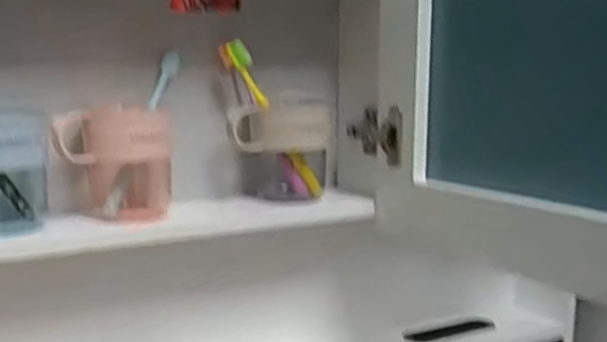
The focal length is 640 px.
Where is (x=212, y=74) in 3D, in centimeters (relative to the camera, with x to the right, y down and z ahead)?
(-9.8, -10.2, 68.5)

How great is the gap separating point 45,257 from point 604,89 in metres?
0.508

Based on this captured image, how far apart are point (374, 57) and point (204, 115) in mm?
187

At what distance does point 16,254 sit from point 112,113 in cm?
15.9

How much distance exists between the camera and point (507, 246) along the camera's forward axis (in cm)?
60.5

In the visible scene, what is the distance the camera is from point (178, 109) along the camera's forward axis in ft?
2.191

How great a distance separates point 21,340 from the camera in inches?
23.03

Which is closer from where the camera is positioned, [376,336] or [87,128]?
[87,128]

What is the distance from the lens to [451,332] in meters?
0.826

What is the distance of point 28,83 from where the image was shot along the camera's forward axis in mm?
626

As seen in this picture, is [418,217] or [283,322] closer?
[418,217]

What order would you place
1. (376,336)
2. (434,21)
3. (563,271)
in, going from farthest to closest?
(376,336) → (434,21) → (563,271)

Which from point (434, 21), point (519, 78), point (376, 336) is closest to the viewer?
point (434, 21)

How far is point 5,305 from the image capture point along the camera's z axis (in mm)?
580

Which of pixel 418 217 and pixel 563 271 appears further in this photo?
pixel 418 217

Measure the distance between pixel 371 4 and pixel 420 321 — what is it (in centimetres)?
38.7

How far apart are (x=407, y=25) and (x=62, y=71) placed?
0.341m

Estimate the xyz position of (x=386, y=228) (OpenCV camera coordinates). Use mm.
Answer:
(84, 60, 674)

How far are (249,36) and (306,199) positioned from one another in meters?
0.194

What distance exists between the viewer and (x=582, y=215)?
49.7cm

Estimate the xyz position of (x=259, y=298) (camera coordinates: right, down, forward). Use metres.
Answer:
(-0.049, 0.140, 0.699)

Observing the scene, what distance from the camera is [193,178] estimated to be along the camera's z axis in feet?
2.219

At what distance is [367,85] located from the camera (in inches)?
27.75
